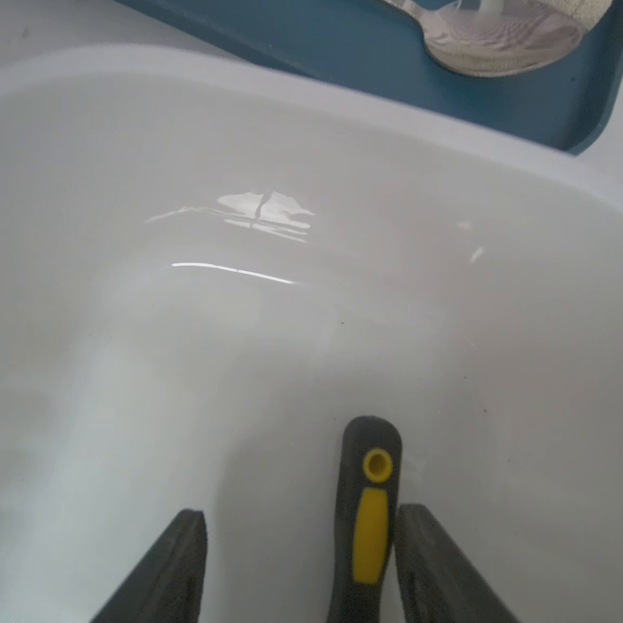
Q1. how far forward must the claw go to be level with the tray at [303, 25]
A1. 11.0 cm.

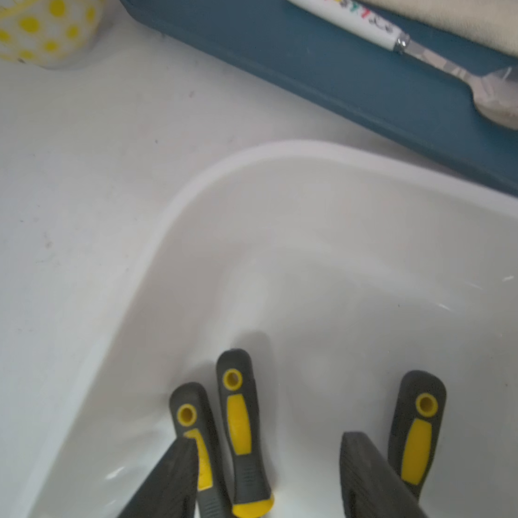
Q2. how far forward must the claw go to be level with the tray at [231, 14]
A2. 16.9 cm.

